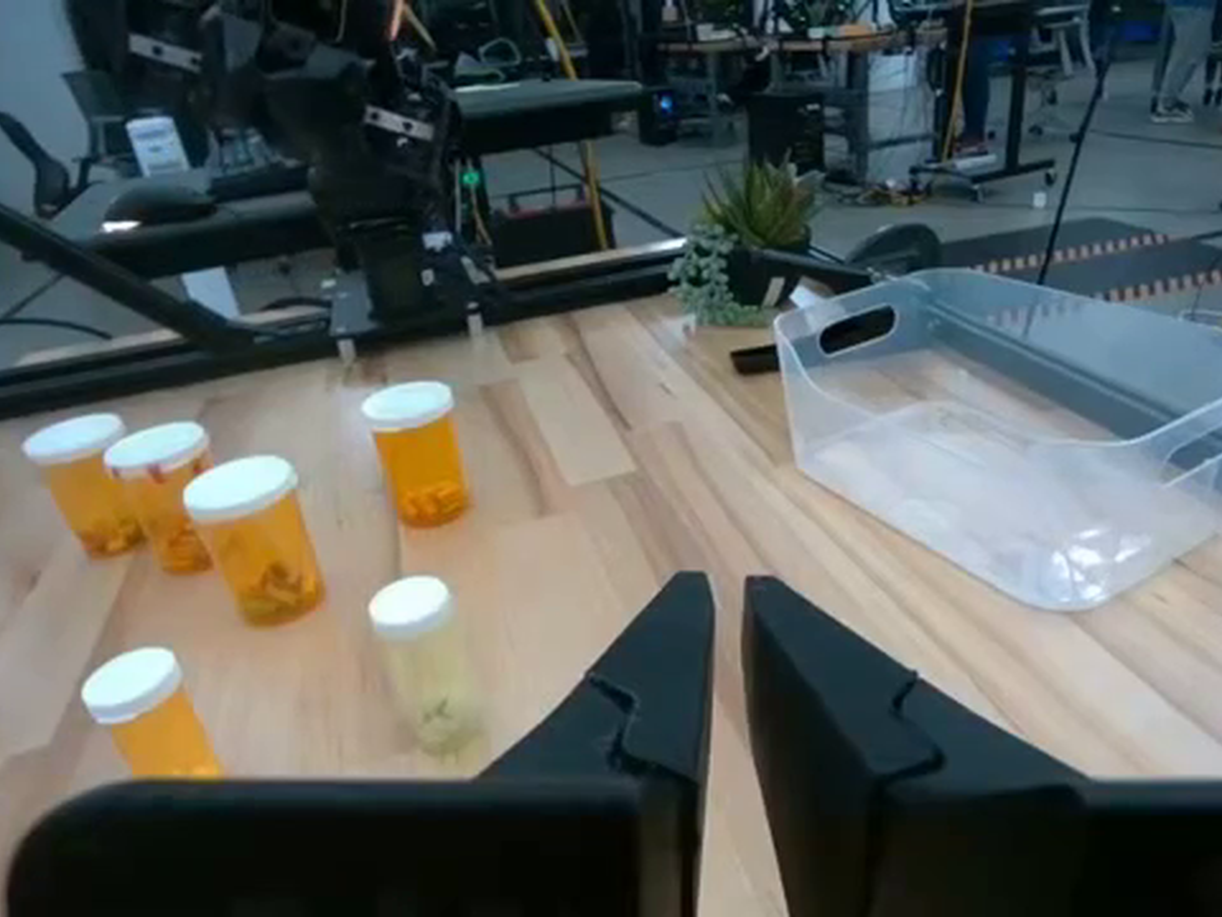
Input: If the small pale bottle seen at (421, 648) rolls and bumps the white cap seen at (133, 683), does the white cap seen at (133, 683) get pushed right or left as the camera sees it?
Output: Left
Input: Which side of the small pale bottle seen at (421, 648) would I tap, right or left as seen in the image, to move it farther from the white cap seen at (133, 683)?
Output: Left
